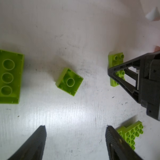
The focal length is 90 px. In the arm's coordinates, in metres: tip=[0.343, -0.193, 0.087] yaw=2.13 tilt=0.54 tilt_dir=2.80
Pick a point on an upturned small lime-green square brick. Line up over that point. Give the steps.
Upturned small lime-green square brick: at (69, 81)
Spot straight below the gripper: (59, 104)
Error right in the picture: about 0.013 m
Error up in the picture: about 0.041 m
Picture right, in the arm's axes = (cos(yaw), sin(yaw)) = (cos(2.13), sin(2.13)) = (-0.531, 0.848)
Picture up, in the arm's axes = (-sin(yaw), cos(yaw)) = (-0.848, -0.531)
Move = error right * picture right + error up * picture up = 0.013 * (-0.531, 0.848) + 0.041 * (-0.848, -0.531) = (-0.042, -0.011) m
New position = tip + move = (0.343, -0.193) + (-0.042, -0.011) = (0.301, -0.204) m
Length of the move = sqrt((-0.042)^2 + (-0.011)^2) = 0.043 m
Lined up already (within 0.02 m)? 0.043 >= 0.02, so no
